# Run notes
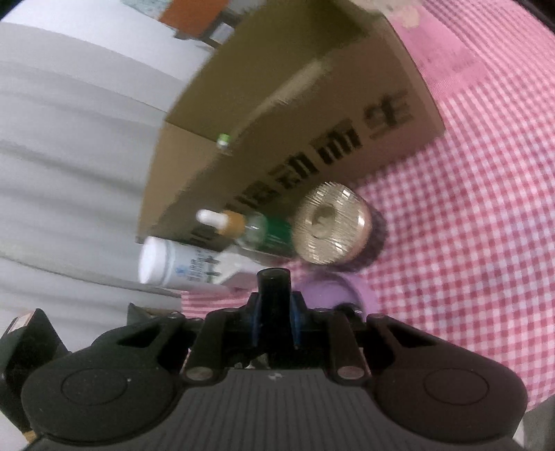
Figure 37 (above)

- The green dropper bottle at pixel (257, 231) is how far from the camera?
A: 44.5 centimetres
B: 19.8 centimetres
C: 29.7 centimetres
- B: 19.8 centimetres
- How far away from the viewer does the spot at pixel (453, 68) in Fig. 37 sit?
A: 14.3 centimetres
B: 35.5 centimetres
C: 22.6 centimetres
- A: 14.3 centimetres
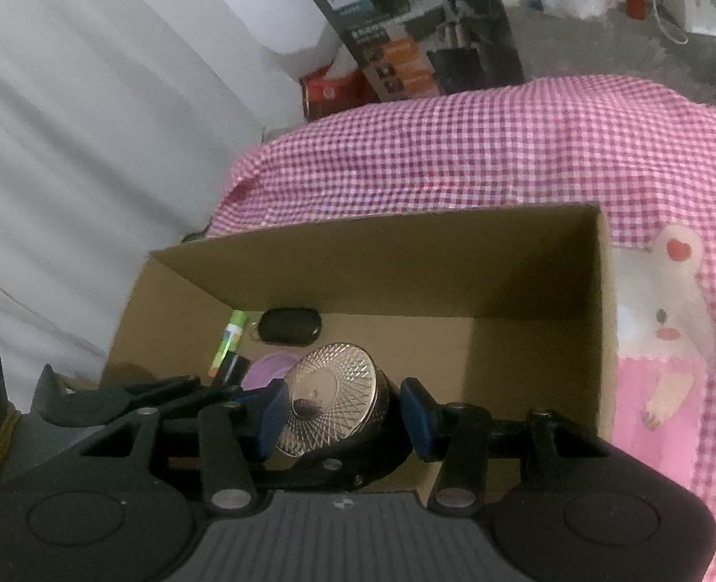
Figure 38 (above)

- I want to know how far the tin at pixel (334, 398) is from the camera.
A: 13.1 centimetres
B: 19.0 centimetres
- A: 13.1 centimetres
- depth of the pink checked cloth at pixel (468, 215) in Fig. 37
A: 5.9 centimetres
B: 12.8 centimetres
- B: 12.8 centimetres
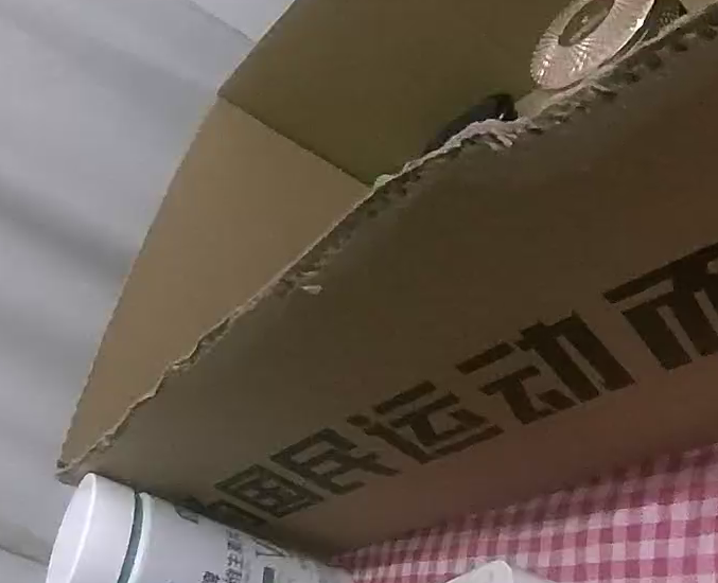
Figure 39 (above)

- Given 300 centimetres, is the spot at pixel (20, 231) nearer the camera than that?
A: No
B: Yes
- B: Yes
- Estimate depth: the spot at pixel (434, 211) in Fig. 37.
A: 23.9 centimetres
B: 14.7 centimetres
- B: 14.7 centimetres
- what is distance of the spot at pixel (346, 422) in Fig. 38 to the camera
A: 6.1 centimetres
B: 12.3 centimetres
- B: 12.3 centimetres
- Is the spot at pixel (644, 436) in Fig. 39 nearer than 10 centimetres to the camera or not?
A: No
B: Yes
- A: No
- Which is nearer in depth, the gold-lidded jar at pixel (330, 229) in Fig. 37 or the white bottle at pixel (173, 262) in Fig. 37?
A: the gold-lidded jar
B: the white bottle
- A: the gold-lidded jar
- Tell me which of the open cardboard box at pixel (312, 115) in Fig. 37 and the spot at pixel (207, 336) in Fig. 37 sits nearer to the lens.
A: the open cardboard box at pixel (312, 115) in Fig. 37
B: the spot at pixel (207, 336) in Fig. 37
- B: the spot at pixel (207, 336) in Fig. 37
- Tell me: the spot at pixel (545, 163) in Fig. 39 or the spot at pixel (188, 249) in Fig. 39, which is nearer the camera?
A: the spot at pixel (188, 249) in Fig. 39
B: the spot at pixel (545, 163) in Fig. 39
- B: the spot at pixel (545, 163) in Fig. 39
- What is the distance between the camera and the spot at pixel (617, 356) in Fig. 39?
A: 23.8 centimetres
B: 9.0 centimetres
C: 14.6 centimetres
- C: 14.6 centimetres
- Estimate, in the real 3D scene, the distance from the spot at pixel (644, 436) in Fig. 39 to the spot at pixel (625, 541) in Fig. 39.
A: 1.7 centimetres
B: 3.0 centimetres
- B: 3.0 centimetres
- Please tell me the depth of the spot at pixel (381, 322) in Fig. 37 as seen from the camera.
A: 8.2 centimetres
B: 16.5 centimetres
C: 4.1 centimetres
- A: 8.2 centimetres
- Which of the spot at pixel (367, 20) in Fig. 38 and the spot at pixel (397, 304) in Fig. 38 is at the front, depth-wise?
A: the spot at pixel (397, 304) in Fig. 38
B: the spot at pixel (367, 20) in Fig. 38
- A: the spot at pixel (397, 304) in Fig. 38
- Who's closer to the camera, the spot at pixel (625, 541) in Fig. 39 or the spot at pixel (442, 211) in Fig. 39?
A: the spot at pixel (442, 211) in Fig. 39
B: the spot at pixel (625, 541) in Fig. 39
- A: the spot at pixel (442, 211) in Fig. 39
